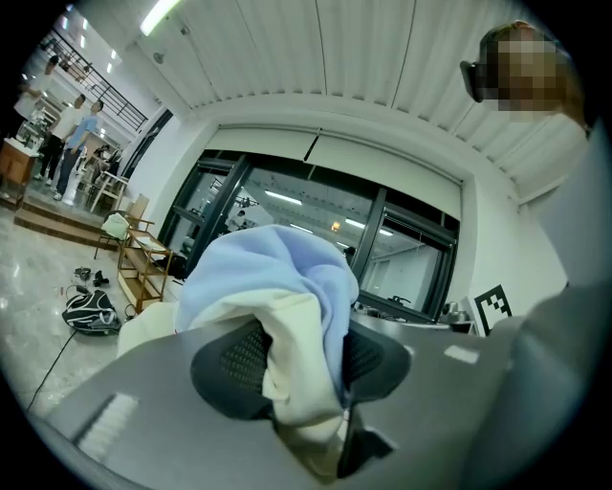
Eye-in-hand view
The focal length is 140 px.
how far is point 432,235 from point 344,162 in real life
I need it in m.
1.12 m
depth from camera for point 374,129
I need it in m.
1.13 m
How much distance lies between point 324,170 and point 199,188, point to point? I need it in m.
1.91 m
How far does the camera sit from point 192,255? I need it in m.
1.42 m
